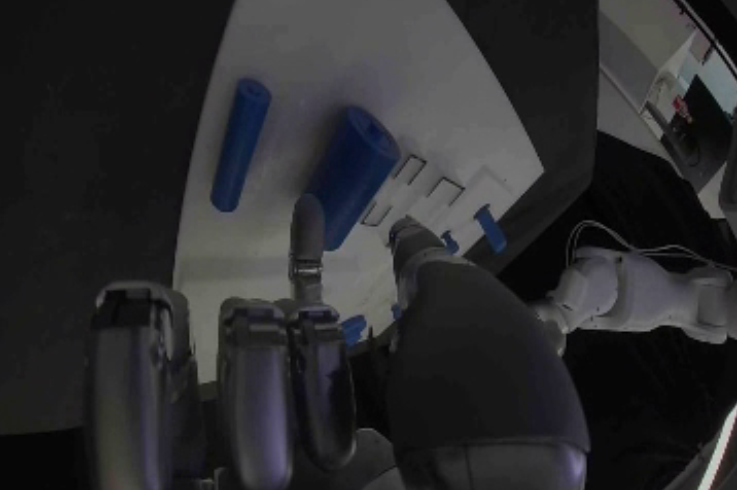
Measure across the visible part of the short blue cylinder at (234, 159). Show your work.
Actual span ≈ 5.1 cm
Opposite edges: (220, 210), (257, 82)
Span in pixels = √((257 - 220)² + (210 - 82)²) = 133 px
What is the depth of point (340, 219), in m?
0.140
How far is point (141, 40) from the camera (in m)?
0.067
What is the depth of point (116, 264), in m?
0.130
